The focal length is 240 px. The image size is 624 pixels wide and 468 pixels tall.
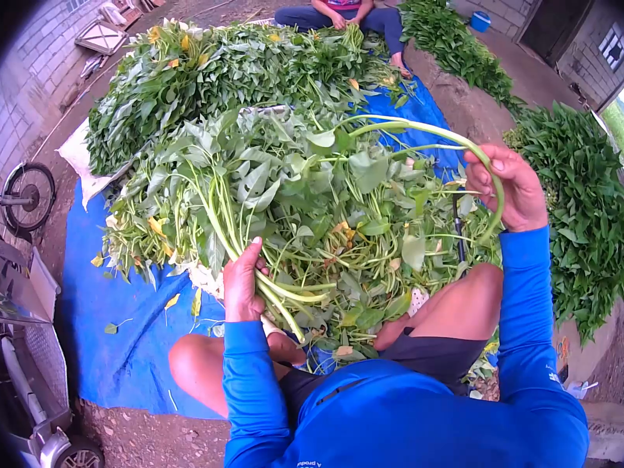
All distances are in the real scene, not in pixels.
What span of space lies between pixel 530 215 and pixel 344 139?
309mm

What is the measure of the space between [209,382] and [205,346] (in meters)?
0.07

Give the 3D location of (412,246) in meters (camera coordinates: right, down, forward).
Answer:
(0.162, 0.020, 0.364)

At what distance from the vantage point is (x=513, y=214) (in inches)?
9.53

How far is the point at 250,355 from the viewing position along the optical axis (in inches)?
13.55

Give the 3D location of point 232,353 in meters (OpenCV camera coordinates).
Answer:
(-0.131, 0.193, 0.341)

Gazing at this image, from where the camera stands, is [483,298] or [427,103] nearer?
[483,298]

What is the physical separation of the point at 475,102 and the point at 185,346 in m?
1.35

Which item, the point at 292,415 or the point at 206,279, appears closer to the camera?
the point at 292,415

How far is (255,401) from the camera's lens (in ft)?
1.00

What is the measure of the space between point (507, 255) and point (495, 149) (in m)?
0.17

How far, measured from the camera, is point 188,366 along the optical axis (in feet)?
1.06

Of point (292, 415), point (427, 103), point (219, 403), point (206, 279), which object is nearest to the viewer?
point (219, 403)

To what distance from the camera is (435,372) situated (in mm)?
424

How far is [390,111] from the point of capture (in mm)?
1084

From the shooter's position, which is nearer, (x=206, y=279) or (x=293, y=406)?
(x=293, y=406)

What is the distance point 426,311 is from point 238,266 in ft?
1.46

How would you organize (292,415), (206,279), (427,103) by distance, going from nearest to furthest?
1. (292,415)
2. (206,279)
3. (427,103)

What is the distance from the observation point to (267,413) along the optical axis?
0.978 ft

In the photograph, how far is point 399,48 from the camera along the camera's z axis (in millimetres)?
1137

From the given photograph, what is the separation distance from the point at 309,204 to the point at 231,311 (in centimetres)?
40.5

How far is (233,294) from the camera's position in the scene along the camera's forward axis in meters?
0.36

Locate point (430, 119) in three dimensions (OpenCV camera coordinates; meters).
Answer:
(0.623, -0.623, 1.071)
